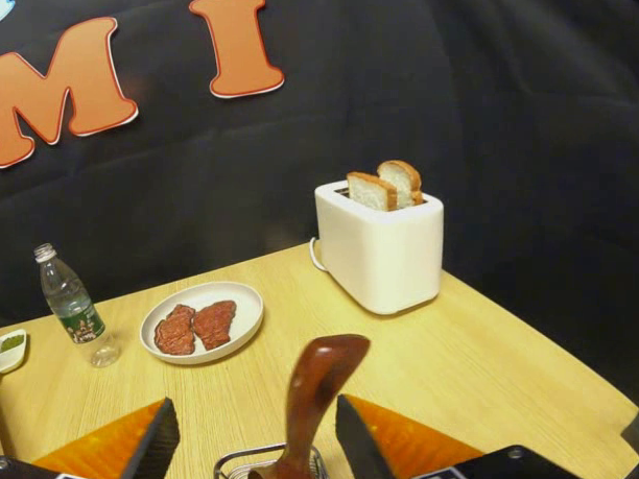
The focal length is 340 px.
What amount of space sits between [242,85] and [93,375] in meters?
0.65

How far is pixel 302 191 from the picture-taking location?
701 millimetres

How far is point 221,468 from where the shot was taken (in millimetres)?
231

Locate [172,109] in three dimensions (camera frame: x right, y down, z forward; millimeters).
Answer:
(-269, -293, 552)

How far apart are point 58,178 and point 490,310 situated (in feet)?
2.63

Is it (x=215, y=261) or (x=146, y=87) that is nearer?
(x=146, y=87)

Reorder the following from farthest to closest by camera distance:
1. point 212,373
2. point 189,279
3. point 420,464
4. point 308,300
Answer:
1. point 189,279
2. point 308,300
3. point 212,373
4. point 420,464

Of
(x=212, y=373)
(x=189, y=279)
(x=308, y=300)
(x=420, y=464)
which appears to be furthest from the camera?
(x=189, y=279)

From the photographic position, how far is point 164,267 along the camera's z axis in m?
0.65

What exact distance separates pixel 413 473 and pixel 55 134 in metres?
0.75

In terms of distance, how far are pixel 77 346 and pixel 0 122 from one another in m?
0.56

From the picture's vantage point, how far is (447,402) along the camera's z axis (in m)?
0.29

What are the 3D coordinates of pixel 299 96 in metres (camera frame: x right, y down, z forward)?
(-0.029, -0.334, 0.630)

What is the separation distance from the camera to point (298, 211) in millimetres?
712

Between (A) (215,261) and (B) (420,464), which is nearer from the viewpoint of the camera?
(B) (420,464)

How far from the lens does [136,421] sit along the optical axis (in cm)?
9.9

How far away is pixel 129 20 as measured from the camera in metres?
0.45

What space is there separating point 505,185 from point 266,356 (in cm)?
68.5

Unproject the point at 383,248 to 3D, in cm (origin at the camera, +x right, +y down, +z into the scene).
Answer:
(7.6, 1.2, 38.9)

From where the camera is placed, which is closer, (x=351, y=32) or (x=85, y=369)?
(x=85, y=369)

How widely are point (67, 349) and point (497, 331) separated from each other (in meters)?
0.68

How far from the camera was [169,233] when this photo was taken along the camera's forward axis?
630 mm

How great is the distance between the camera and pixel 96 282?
0.60 m
